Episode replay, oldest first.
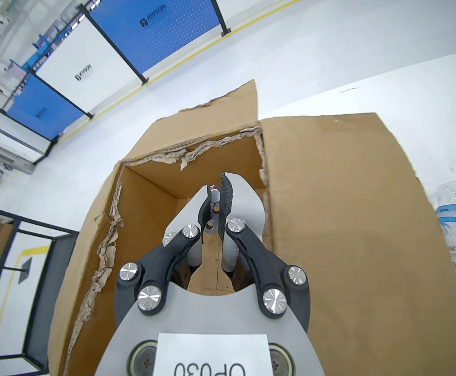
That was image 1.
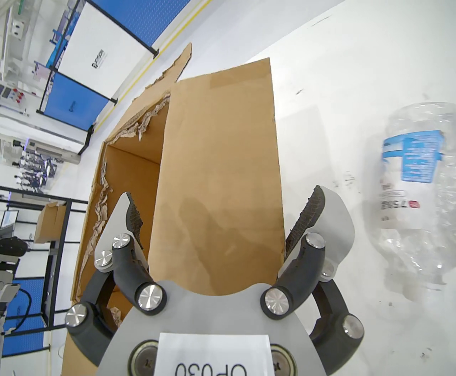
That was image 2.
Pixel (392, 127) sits 0.19 meters from the camera.
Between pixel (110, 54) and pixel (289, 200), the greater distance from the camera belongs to pixel (110, 54).
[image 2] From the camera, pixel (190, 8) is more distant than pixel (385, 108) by 1.88 meters.
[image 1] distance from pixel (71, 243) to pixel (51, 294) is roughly 0.29 meters
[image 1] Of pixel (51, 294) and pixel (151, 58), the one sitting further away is pixel (151, 58).
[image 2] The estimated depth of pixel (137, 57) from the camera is 2.68 meters.
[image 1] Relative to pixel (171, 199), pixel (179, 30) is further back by 1.75 meters.
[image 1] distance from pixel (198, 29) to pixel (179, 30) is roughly 0.25 meters
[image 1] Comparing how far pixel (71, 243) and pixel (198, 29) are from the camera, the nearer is pixel (71, 243).
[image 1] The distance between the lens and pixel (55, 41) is 2.23 meters.
